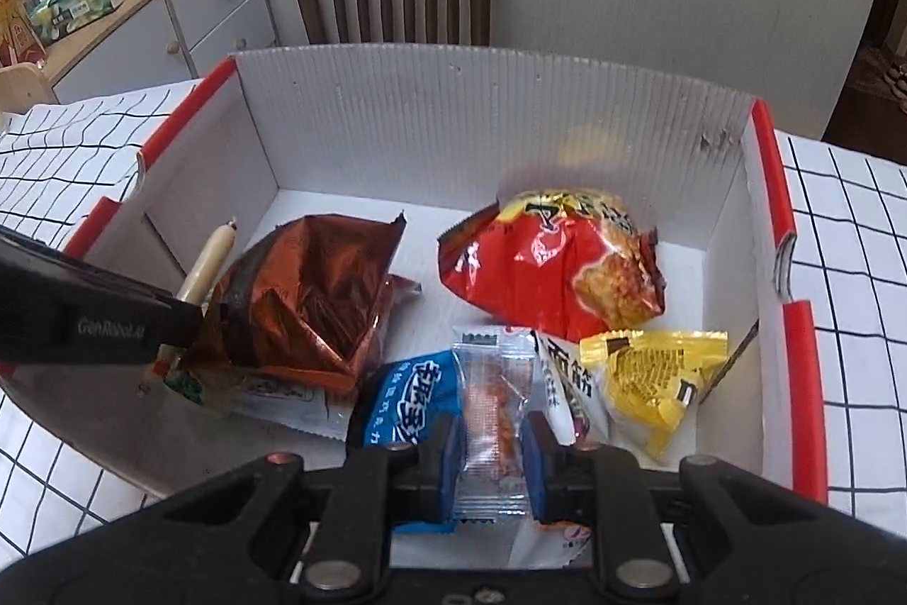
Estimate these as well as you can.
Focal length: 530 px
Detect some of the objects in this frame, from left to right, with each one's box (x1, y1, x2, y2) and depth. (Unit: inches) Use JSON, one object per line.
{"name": "white cardboard box", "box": [4, 45, 826, 501], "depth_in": 11.4}
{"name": "brown foil snack bag", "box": [180, 214, 405, 392], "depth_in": 7.3}
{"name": "blue snack packet", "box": [347, 350, 461, 450], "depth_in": 7.4}
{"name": "red snack bag", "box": [438, 190, 665, 342], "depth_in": 8.6}
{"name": "yellow snack packet", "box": [579, 330, 728, 461], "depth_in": 7.5}

